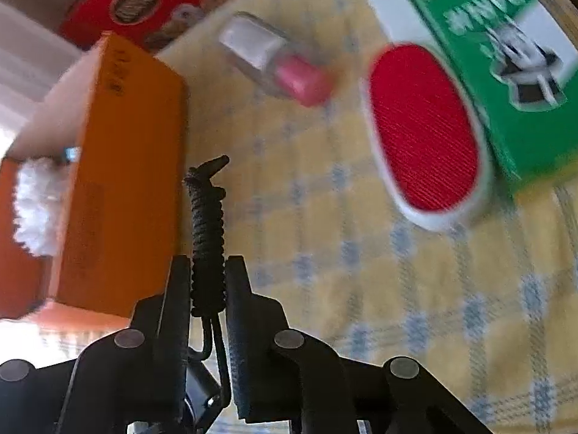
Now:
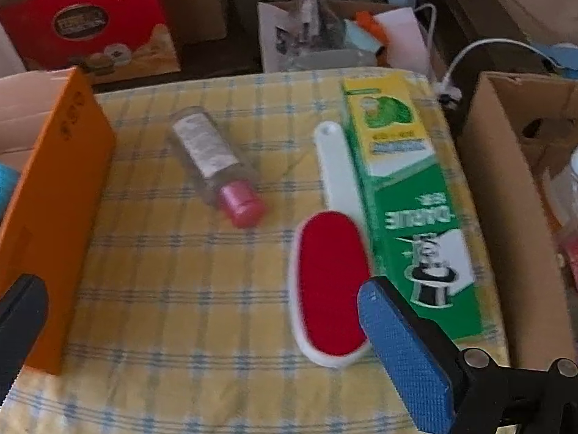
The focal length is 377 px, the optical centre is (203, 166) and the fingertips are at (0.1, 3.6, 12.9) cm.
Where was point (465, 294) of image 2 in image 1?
out of view
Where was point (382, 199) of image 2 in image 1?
[437, 6]
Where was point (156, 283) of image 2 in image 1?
[247, 196]
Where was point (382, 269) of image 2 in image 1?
[469, 85]
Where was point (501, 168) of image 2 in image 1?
out of view
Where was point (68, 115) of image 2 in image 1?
[114, 73]
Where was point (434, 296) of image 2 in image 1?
[539, 93]
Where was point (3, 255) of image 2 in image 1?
[75, 217]
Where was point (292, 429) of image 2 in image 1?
[420, 325]
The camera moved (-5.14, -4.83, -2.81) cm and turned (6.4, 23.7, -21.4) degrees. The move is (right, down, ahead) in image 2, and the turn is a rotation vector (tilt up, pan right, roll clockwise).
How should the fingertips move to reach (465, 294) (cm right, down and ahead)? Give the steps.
In image 1: out of view, so can't triangulate
Estimated depth ~ 17.1 cm
Right of the camera ~ 15.3 cm
Down from the camera ~ 7.4 cm
Offset = (right, down, depth) - fingertips = (15.3, 7.4, 17.1) - (0.1, 3.6, 12.9) = (15.2, 3.8, 4.2) cm
If I closed now, would that point be between the fingertips? no
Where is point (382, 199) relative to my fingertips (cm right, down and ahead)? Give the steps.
In image 1: (437, 6)
Lens distortion: too large to triangulate
Estimated depth ~ 22.7 cm
Right of the camera ~ 11.8 cm
Down from the camera ~ 2.1 cm
Offset = (right, down, depth) - fingertips = (11.8, 2.1, 22.7) - (0.1, 3.6, 12.9) = (11.7, -1.5, 9.8) cm
If I closed now, would that point be between the fingertips? no
